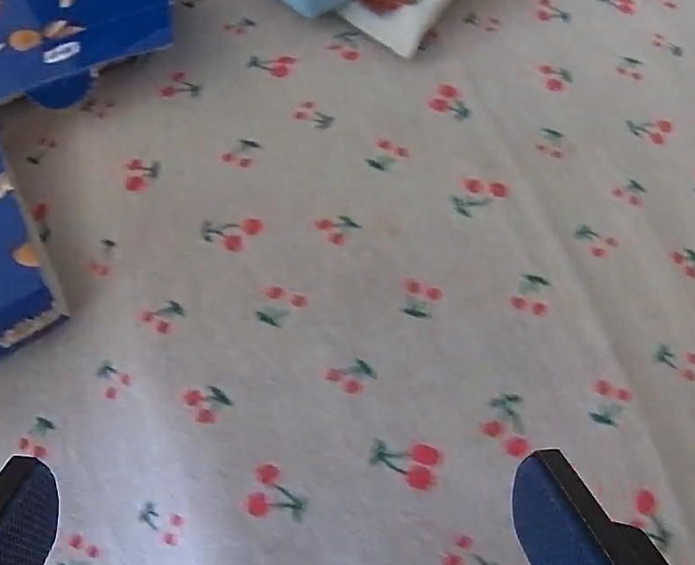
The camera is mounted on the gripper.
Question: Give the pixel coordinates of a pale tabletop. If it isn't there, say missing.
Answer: 378,227

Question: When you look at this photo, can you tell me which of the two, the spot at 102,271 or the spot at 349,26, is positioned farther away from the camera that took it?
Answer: The spot at 349,26.

